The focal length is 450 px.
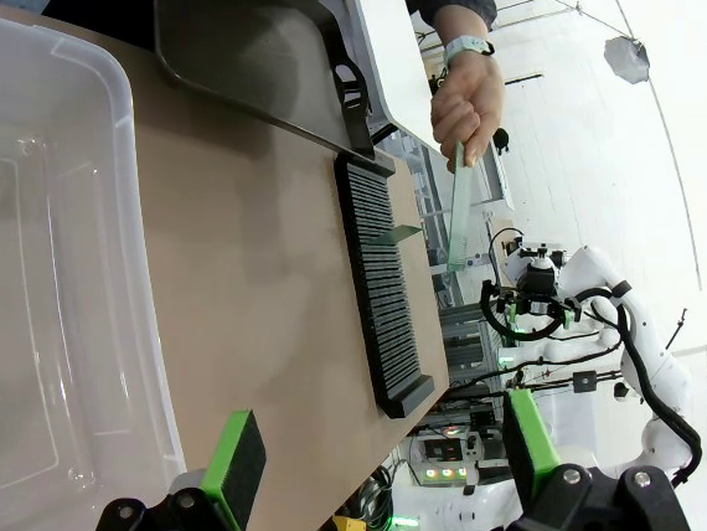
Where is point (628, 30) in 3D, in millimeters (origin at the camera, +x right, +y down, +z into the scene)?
(2405, -2121, 3072)

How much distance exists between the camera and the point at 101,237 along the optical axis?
0.913 ft

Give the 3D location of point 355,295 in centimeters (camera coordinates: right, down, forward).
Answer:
(0.3, 5.1, 74.9)

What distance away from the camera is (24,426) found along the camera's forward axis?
0.244m

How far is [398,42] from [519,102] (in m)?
2.636

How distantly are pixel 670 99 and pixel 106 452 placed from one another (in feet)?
14.051

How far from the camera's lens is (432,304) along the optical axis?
1.089m

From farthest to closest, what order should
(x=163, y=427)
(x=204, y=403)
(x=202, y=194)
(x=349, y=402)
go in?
1. (x=349, y=402)
2. (x=202, y=194)
3. (x=204, y=403)
4. (x=163, y=427)

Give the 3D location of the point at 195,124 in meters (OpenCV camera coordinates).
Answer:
(-0.181, -0.161, 0.476)

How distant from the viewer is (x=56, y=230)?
0.302 m

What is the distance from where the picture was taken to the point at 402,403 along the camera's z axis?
0.728 meters

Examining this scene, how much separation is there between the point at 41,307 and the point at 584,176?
3927mm

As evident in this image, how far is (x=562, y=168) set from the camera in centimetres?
351.4

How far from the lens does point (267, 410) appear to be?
49.3 cm

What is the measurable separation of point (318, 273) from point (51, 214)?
0.405 meters

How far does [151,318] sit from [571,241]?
3858mm

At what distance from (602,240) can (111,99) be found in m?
3.908

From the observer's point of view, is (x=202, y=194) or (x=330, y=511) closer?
(x=202, y=194)

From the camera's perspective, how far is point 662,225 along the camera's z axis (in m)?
3.175

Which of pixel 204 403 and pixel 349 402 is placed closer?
pixel 204 403

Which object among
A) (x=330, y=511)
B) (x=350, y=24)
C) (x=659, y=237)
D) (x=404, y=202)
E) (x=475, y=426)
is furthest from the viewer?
(x=659, y=237)

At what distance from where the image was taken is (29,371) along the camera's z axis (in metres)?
0.260

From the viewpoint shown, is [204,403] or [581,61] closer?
[204,403]
